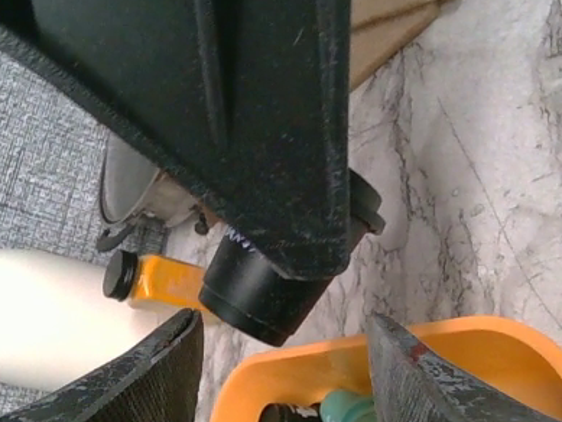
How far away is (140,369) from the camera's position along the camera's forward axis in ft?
0.33

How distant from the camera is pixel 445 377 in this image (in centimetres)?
9.5

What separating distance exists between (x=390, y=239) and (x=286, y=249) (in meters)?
0.26

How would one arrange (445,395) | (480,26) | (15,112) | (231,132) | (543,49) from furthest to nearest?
(15,112)
(480,26)
(543,49)
(231,132)
(445,395)

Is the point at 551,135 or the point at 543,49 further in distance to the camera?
the point at 543,49

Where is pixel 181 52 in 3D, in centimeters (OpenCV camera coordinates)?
(-1.7, -2.7, 10.1)

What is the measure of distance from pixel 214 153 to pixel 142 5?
28mm

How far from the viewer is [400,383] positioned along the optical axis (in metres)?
0.11

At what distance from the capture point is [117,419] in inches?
3.22

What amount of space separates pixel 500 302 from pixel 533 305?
1.9cm

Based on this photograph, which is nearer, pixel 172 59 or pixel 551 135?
pixel 172 59

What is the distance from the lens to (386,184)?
1.272ft

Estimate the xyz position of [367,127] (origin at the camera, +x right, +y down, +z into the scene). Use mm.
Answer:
(65, -61, 426)

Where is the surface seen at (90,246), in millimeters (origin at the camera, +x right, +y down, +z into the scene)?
(-238, 45, 709)

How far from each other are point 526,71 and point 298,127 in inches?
10.18

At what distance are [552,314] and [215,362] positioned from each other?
1.036 ft

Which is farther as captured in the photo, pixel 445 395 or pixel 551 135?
pixel 551 135

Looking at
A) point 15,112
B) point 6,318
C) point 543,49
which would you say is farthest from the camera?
point 15,112

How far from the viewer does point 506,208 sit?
30.0 centimetres

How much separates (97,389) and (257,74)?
0.201ft

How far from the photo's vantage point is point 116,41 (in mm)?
99

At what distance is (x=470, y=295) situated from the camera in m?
0.30

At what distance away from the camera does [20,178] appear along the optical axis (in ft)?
2.23
